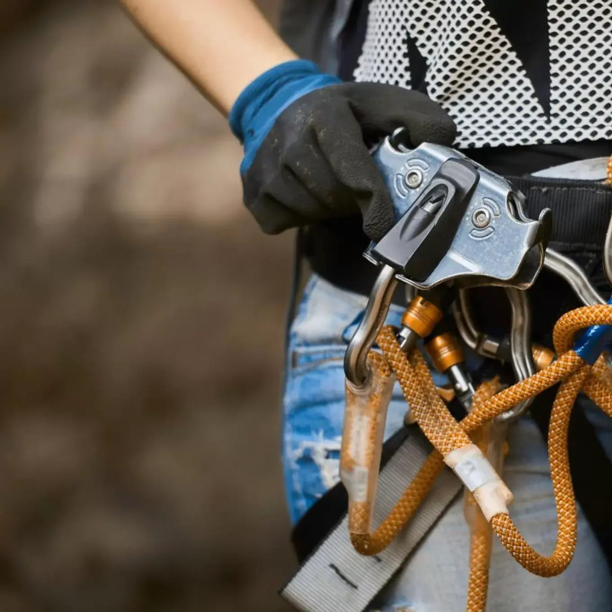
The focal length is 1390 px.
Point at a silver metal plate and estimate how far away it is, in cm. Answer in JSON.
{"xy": [480, 227], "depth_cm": 77.2}
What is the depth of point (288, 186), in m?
0.839
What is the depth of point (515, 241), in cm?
76.1
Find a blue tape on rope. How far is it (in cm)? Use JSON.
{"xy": [596, 340], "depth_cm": 77.2}
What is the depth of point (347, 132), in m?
0.811
